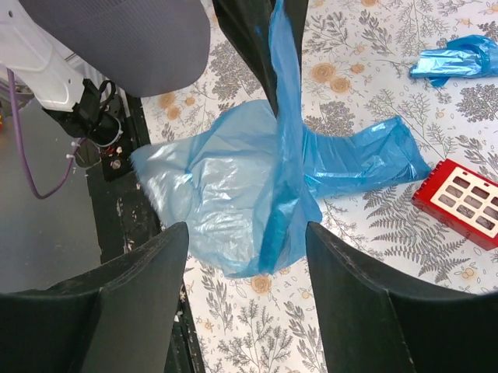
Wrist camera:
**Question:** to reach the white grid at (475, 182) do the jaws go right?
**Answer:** Yes

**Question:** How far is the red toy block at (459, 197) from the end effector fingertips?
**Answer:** Around 32.3cm

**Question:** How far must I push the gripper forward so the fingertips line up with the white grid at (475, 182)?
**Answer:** Around 15.6cm

